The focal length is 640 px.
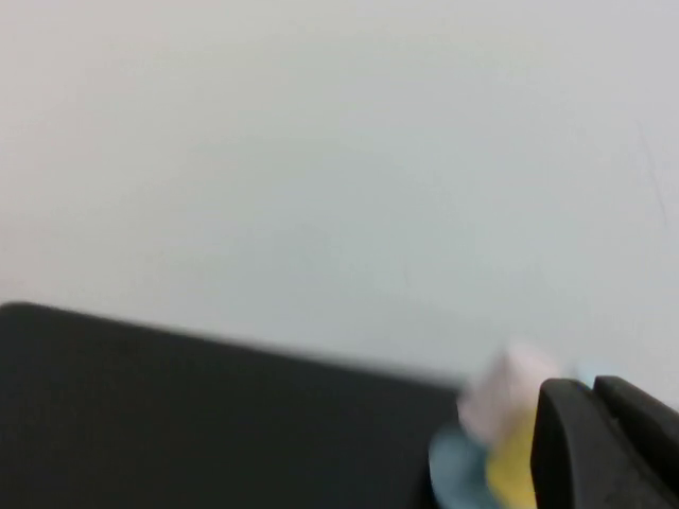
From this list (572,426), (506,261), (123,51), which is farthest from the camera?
(506,261)

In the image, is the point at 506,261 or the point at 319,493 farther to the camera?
the point at 506,261

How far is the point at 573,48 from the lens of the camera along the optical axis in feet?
2.029

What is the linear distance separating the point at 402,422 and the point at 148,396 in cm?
27.9

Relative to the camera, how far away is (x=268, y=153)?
24.23 inches

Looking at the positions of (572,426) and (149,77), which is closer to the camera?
(572,426)

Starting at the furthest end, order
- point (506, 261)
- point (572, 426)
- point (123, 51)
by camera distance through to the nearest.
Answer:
point (506, 261)
point (123, 51)
point (572, 426)

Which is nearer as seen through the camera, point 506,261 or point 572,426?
point 572,426

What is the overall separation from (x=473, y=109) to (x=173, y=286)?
347 millimetres

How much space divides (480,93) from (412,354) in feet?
0.992

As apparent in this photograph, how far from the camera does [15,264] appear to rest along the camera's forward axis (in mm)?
626

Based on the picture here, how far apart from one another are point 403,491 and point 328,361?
0.173m

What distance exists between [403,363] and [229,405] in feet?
0.715

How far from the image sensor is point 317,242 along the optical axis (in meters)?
0.663

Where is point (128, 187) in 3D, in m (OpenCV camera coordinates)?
(-0.200, -0.069, 0.609)

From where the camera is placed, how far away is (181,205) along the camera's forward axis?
62.3 centimetres

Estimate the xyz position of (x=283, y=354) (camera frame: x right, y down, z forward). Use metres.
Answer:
(-0.065, 0.105, 0.721)

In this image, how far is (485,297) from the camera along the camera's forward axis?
72.9 cm

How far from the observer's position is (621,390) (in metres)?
0.107

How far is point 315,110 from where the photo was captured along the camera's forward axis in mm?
606

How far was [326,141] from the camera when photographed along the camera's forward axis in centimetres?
62.0

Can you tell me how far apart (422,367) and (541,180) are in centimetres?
25.3

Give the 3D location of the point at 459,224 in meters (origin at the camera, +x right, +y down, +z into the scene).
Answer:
(0.124, -0.039, 0.681)
